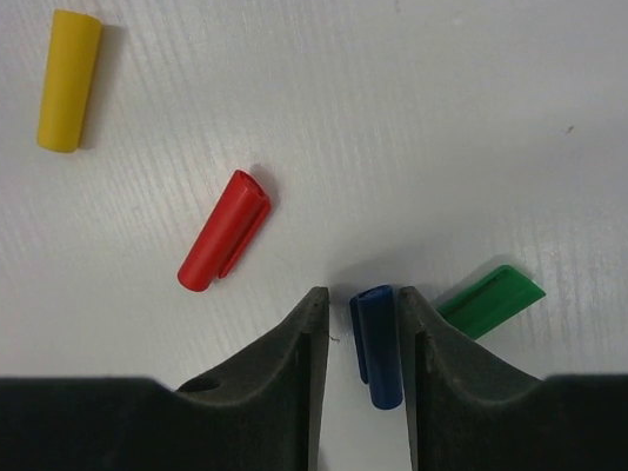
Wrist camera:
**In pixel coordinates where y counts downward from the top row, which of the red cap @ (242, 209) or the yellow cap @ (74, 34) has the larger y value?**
The red cap

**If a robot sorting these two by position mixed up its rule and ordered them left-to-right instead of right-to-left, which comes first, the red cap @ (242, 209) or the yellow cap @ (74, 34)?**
The yellow cap

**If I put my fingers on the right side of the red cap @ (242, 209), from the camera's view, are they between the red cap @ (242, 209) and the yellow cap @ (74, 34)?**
No

